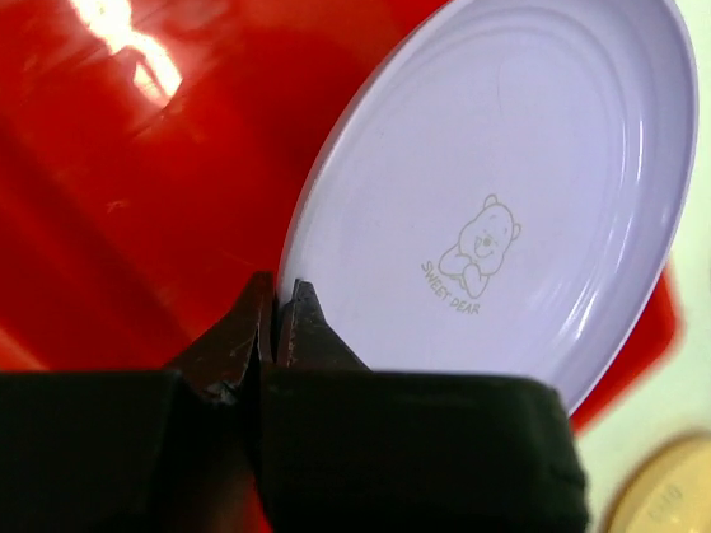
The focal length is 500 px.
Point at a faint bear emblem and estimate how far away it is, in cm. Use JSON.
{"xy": [475, 258], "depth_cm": 18.6}
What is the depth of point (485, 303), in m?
0.197
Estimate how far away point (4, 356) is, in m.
0.172
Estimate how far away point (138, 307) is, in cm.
26.0
